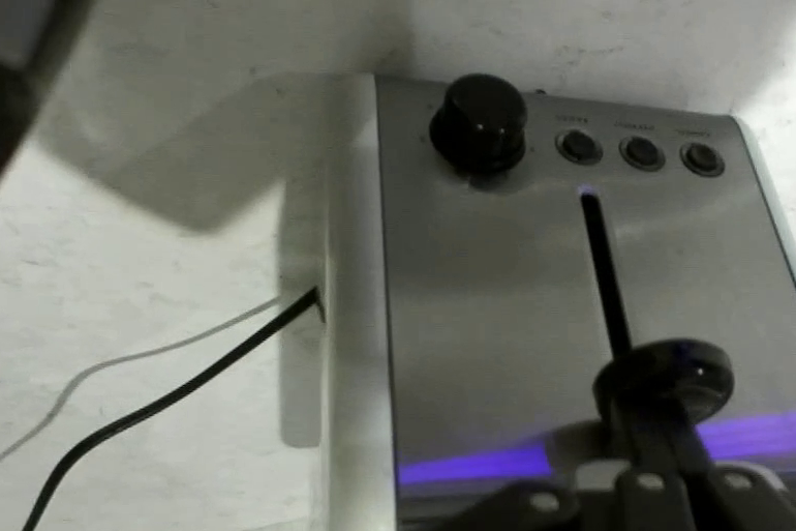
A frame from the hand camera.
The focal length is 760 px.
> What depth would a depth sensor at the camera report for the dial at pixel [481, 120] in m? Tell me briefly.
Somewhere near 0.217 meters.
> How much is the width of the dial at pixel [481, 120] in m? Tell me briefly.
0.028 meters or so.
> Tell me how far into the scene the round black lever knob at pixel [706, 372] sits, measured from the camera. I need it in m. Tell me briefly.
The round black lever knob at pixel [706, 372] sits about 0.161 meters away.
